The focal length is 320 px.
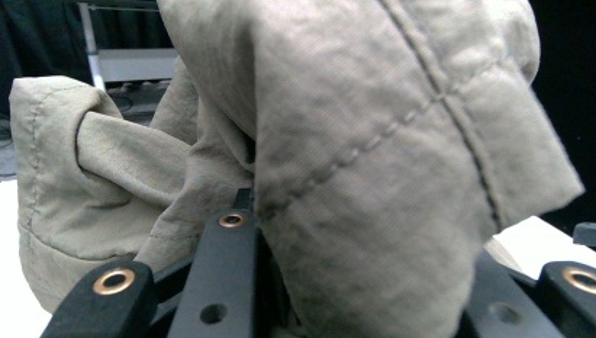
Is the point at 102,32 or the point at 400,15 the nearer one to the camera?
the point at 400,15

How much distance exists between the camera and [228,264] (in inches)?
2.79

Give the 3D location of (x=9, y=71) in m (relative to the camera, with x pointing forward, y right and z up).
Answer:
(1.278, -1.187, 0.400)

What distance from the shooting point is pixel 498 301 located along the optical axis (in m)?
0.063

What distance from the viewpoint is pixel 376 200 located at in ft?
0.187

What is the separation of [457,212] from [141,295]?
65 mm

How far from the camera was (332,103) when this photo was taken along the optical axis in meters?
0.058

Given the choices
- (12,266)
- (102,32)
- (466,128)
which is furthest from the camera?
(102,32)

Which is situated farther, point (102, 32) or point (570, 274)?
point (102, 32)

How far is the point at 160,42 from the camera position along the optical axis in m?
1.507

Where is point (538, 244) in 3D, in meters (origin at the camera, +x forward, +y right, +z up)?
(0.439, 0.337, -0.106)

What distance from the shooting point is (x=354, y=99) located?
0.057 metres

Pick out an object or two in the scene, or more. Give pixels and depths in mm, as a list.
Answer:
- cloth [366, 139]: 57 mm

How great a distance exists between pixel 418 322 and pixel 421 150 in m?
0.032

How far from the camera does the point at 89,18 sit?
1.256 m

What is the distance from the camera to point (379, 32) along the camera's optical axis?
5.7cm
